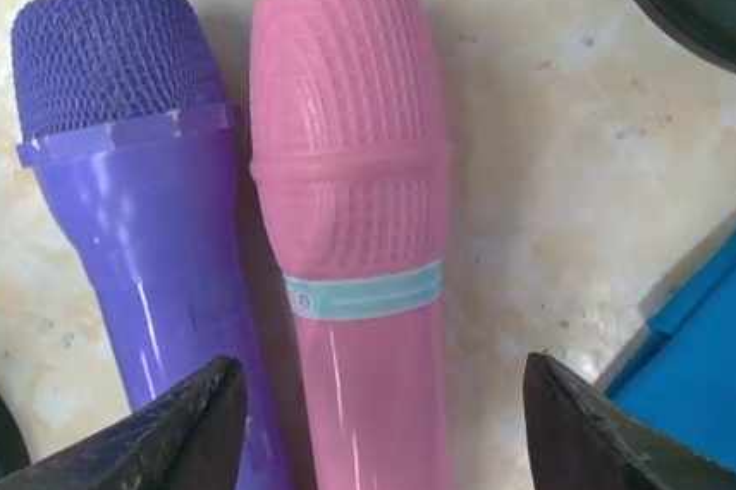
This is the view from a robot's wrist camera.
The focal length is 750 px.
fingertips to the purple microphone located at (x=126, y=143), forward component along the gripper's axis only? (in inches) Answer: Approx. 1.4 in
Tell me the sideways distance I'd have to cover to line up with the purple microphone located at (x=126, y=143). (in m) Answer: Left: 0.052 m
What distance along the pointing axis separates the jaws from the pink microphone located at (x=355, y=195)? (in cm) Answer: Approx. 2.9 cm
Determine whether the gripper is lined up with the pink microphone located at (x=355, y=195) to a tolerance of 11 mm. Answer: No
